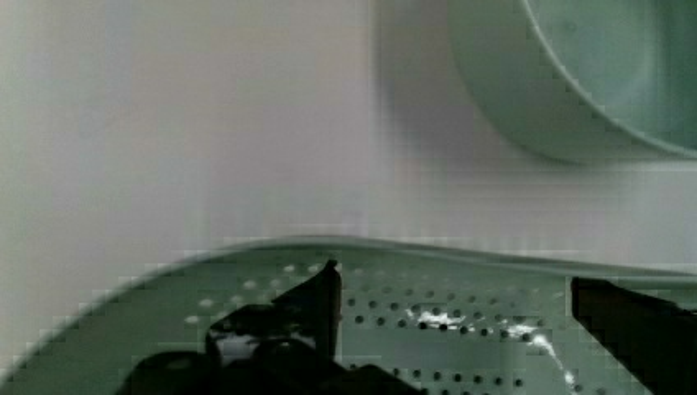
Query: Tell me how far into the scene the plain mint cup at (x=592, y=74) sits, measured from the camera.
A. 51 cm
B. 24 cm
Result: B
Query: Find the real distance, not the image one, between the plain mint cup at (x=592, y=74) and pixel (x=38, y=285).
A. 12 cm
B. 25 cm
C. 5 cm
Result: B
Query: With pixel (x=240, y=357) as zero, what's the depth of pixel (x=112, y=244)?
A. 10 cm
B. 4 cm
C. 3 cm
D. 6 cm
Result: A
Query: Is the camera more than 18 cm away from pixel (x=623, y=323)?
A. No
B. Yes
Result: A
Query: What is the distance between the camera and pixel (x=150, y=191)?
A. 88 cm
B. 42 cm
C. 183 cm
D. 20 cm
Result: D
